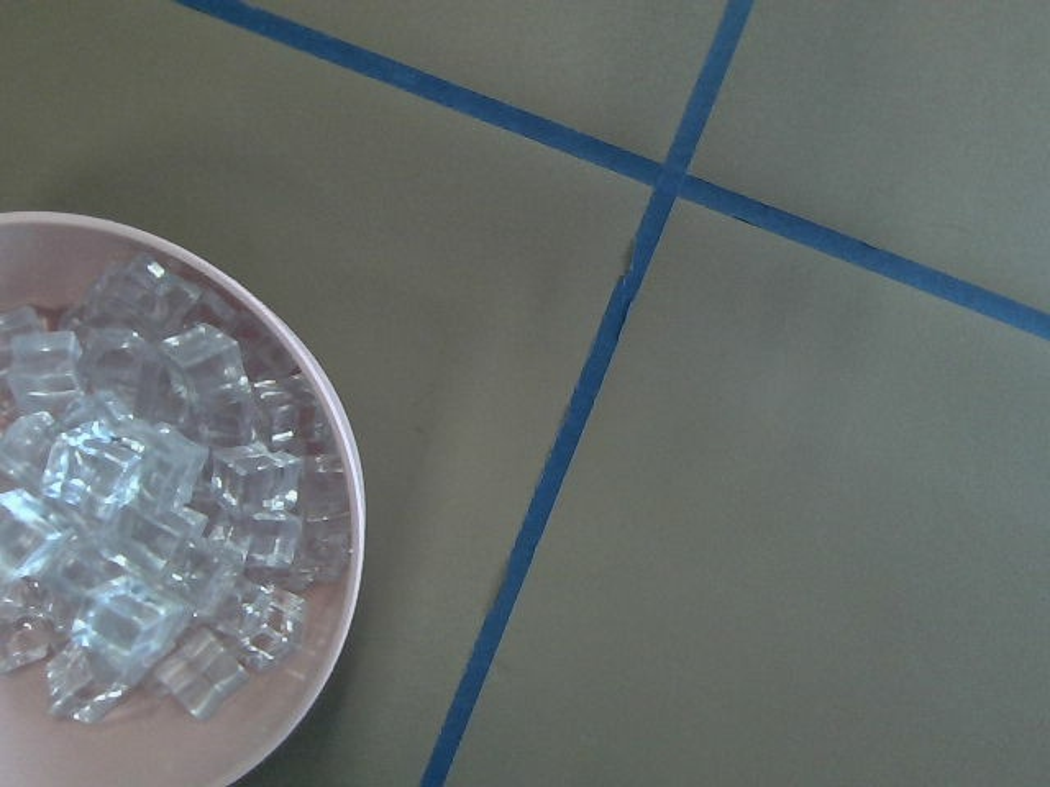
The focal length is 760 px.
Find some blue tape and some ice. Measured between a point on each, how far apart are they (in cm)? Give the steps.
Blue tape: pixel (497, 113), depth ≈ 32.1 cm
Ice: pixel (202, 673), depth ≈ 29.2 cm
Difference in the image plane ≈ 25.3 cm
Depth difference = 32.1 - 29.2 = 2.9 cm
Distance = sqrt(difference in the image plane^2 + depth difference^2) = sqrt(25.3^2 + 2.9^2) = 25.5 cm
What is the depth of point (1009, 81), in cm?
31.6
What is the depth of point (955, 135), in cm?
31.8
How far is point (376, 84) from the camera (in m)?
0.321
